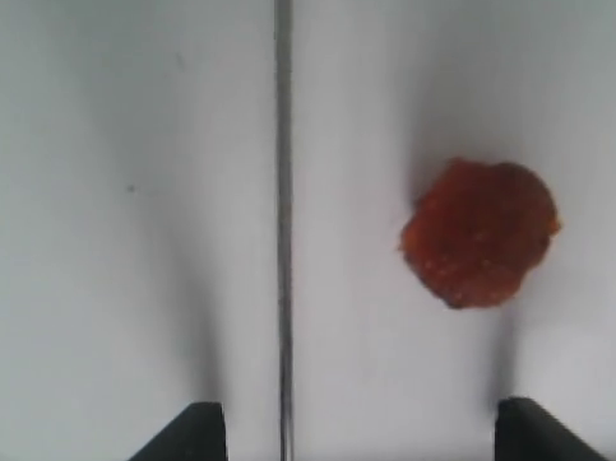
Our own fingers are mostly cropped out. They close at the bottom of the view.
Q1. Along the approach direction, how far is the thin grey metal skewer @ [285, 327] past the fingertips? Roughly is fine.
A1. 1cm

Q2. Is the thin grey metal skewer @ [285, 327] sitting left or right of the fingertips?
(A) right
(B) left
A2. B

